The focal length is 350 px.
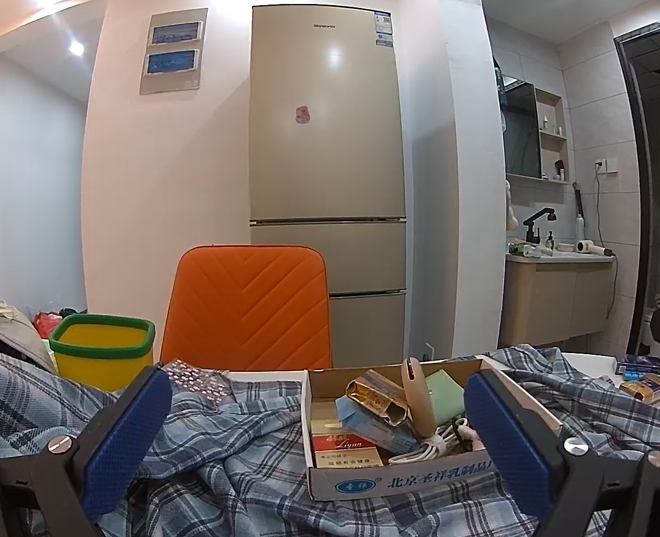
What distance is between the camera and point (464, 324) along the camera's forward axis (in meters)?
1.33

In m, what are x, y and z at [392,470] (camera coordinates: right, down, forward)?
(0.050, 0.154, 0.234)

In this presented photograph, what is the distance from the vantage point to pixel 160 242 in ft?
4.96

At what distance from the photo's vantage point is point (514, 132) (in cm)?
167.3

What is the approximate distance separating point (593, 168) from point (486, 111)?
110.0cm

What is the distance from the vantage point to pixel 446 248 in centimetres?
138.5

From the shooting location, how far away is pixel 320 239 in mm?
1117

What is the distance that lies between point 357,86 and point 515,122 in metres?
1.15

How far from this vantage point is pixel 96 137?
1382 mm

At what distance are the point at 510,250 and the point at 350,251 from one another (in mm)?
793

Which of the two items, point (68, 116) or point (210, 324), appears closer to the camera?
point (210, 324)

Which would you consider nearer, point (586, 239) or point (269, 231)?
point (269, 231)

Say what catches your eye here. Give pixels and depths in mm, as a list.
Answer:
- blue plaid cloth [259,509]: 212 mm
- fridge [326,144]: 1085 mm
- cardboard box [403,478]: 237 mm
- orange chair [248,310]: 709 mm

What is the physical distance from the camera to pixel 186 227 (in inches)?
60.04

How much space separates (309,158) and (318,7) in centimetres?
60.0

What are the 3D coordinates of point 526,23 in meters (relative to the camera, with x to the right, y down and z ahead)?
(1.325, -1.616, 1.616)

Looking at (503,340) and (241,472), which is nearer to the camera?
(241,472)

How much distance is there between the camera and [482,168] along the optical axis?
49.84 inches
